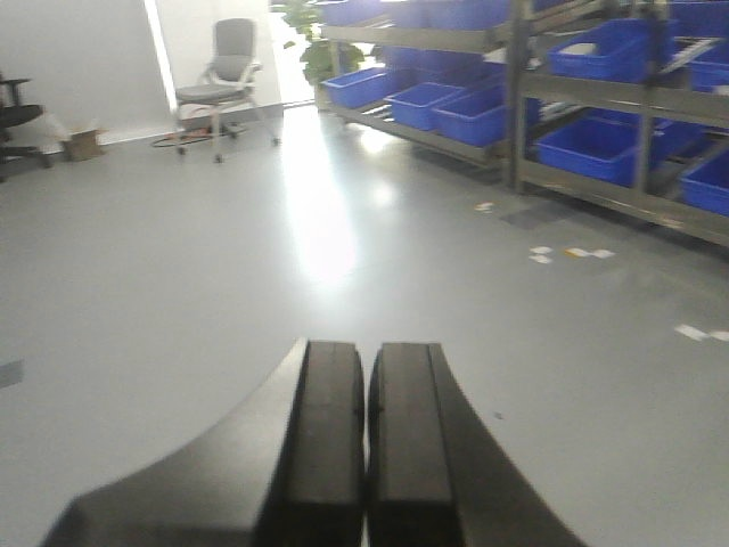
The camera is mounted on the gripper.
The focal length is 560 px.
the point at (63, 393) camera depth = 65.5 in
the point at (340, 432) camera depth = 3.5 in
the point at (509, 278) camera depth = 80.1 in
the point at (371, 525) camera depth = 2.9 in
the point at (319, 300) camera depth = 79.8 in
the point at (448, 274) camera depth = 83.3 in
